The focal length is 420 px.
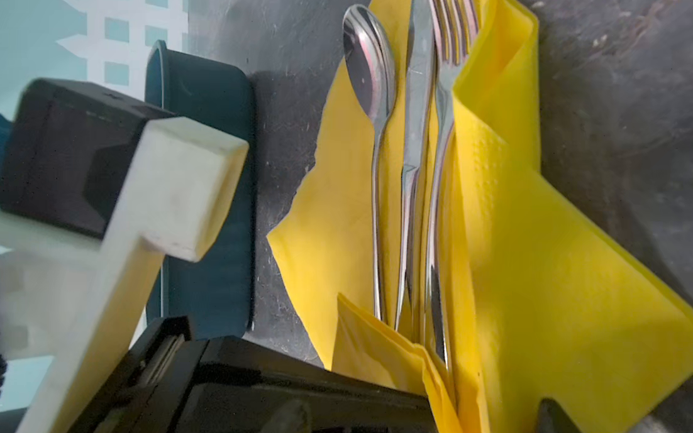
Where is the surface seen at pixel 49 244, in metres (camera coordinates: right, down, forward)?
(-0.071, 0.006, 0.119)

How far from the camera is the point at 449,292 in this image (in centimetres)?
14.7

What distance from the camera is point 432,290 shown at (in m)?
0.152

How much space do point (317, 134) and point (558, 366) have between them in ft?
0.623

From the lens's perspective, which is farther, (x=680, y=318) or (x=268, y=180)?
(x=268, y=180)

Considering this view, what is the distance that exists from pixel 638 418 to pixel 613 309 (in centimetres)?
2.3

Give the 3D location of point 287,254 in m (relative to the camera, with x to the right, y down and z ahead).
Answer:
(-0.033, 0.021, 0.270)

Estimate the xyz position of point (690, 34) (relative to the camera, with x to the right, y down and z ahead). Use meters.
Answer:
(0.074, -0.037, 0.078)

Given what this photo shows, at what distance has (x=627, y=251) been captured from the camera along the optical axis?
9.3 centimetres

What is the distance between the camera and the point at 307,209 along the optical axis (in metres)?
0.255

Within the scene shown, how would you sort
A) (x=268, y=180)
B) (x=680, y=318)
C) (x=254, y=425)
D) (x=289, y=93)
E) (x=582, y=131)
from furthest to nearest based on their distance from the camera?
(x=268, y=180)
(x=289, y=93)
(x=254, y=425)
(x=582, y=131)
(x=680, y=318)

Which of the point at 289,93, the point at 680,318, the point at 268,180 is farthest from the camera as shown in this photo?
the point at 268,180

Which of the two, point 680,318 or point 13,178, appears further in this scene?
point 13,178

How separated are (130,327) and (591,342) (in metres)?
0.127

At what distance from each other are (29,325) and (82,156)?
4.9 cm

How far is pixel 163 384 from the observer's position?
14.1 cm

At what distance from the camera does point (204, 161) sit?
0.114 m

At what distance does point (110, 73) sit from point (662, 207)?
2.484 ft

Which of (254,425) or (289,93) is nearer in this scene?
(254,425)

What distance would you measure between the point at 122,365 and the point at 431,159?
0.404 feet

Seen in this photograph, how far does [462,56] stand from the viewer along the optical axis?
0.451 feet

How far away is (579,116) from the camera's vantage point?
0.102m

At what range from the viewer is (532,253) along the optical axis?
96 millimetres
